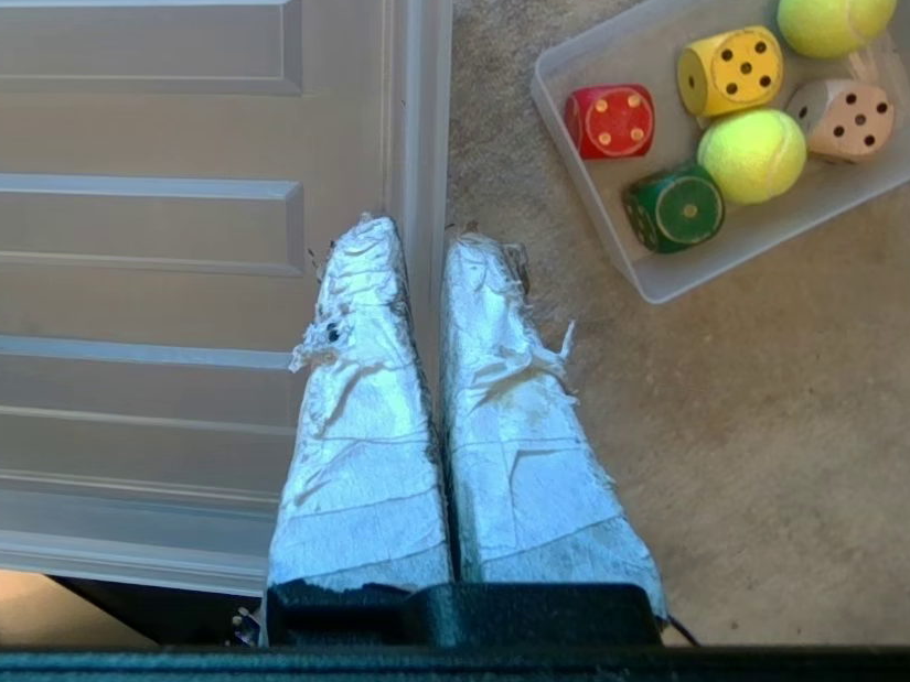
(1) Looking at the red die seen at (608,112), how wide is it in inches? Use a full sentence.
Solution: The red die seen at (608,112) is roughly 2.1 in across.
(2) how far the dice seen at (731,63) from the green die seen at (672,201)
In inches, please. Use a full sentence.
Solution: A straight line from the dice seen at (731,63) to the green die seen at (672,201) would be 3.7 in long.
(3) Along the viewing direction, how far away is the dice seen at (731,63) in inches? Use a full sentence.
Solution: The dice seen at (731,63) appears at a camera distance of 17.7 in.
